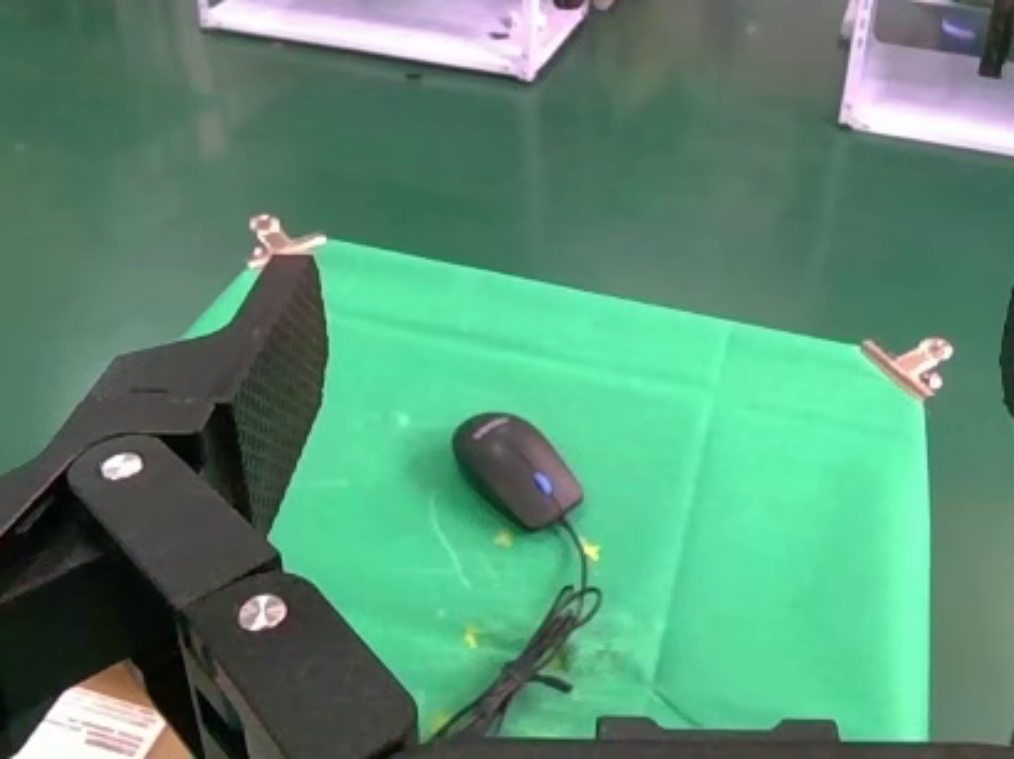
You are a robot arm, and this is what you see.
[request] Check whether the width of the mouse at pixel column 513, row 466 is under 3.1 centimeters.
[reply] No
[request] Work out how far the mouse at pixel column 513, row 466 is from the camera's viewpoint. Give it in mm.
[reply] ~707 millimeters
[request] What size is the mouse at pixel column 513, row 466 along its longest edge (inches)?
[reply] ~3.6 inches
